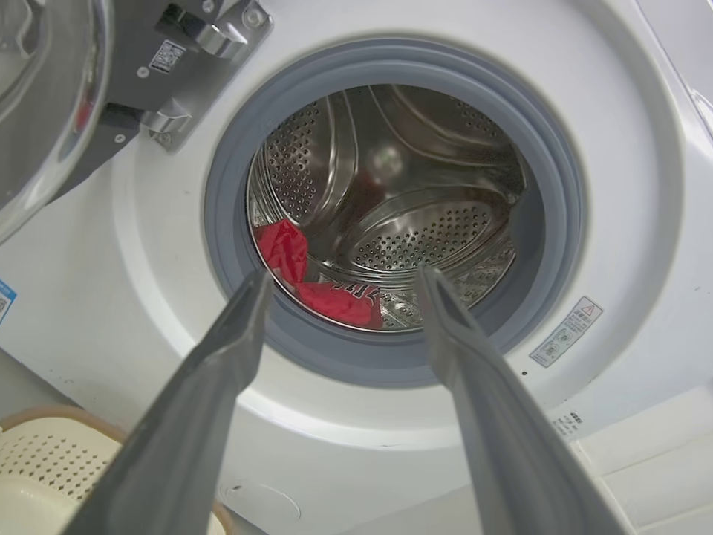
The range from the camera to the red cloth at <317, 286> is 541 mm.
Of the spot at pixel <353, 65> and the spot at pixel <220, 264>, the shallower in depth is the spot at pixel <353, 65>.
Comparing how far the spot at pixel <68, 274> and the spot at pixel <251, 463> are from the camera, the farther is the spot at pixel <251, 463>.
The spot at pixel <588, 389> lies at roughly 364 mm from the camera.
